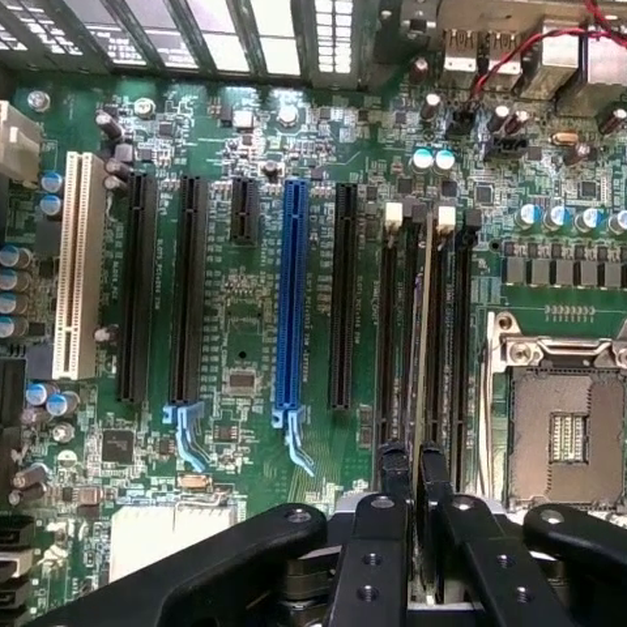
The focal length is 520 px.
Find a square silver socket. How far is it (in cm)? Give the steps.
Location: (567, 430)
Edges: (513, 436), (620, 438)
Size in the image = sqrt((620 - 513)**2 + (438 - 436)**2) = 107 px
Physical size ~ 4.6 cm
Depth = focal length * physical size / size in the image = 520 * 4.6 / 107 = 22.4 cm
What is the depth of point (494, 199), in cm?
21.6
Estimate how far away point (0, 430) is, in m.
0.15
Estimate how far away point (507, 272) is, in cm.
21.1
